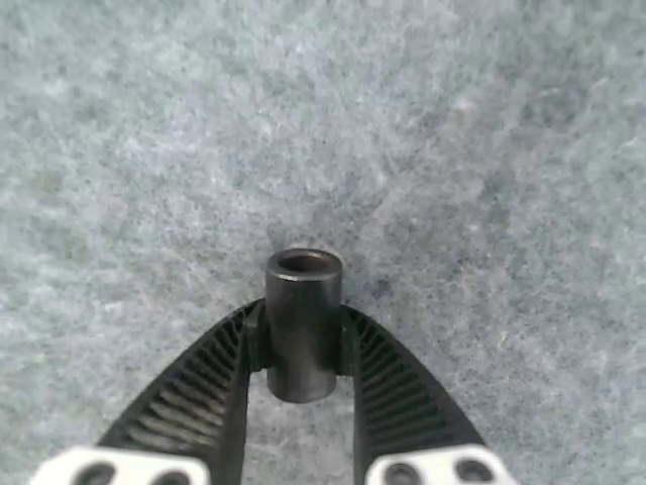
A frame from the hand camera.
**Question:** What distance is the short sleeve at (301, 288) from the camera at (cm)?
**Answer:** 10.2 cm.

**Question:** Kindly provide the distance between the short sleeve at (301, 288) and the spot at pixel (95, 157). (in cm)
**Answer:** 6.0 cm.

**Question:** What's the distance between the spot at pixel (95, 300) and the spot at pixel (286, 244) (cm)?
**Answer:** 5.1 cm.

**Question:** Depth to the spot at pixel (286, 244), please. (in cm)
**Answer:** 11.8 cm.

